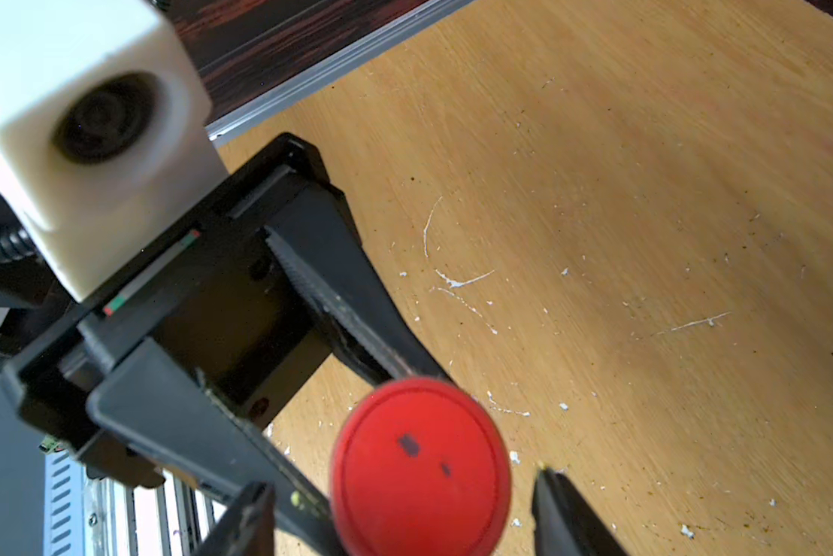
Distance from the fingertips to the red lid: 1.1 cm.
